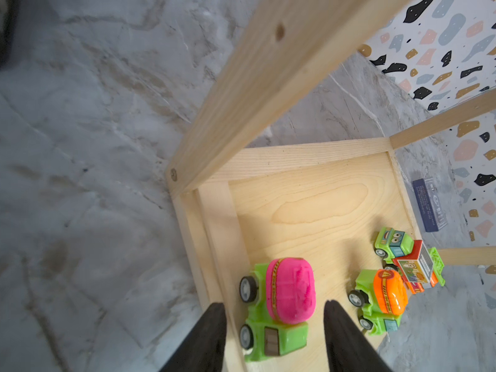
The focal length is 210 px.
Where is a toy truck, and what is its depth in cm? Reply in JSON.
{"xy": [277, 290], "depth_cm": 10.3}
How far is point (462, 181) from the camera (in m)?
0.617
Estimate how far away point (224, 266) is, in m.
0.115
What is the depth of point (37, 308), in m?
0.090
